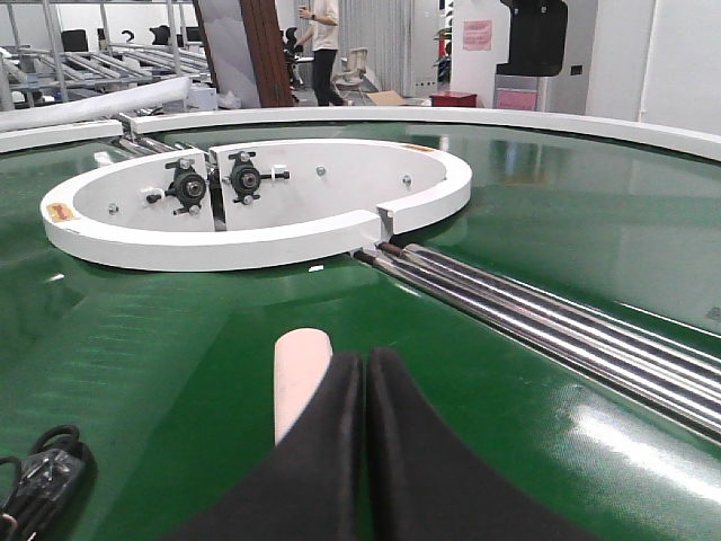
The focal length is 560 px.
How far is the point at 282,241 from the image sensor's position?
62.2 cm

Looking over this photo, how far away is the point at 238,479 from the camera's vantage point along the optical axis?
0.340m

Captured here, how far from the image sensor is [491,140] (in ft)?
4.409

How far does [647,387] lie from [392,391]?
385 millimetres

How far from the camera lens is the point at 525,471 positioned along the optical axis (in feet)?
1.116

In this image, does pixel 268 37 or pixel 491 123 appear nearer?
pixel 491 123

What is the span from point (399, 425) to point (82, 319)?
525 mm

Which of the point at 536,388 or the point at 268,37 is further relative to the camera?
the point at 268,37

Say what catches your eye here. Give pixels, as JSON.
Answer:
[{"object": "cable", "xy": [38, 480]}]

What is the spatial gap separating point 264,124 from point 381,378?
1.653 meters

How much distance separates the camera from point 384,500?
85 mm

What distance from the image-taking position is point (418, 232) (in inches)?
29.57

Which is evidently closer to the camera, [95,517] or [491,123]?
[95,517]

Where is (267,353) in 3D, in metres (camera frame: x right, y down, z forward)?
(-0.079, 0.086, 0.471)

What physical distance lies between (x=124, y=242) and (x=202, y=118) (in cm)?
107.1

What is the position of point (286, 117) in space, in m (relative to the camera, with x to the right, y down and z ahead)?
(-0.225, -0.404, 1.692)

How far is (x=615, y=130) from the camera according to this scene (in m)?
1.293

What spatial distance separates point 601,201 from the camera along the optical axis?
85.3 centimetres
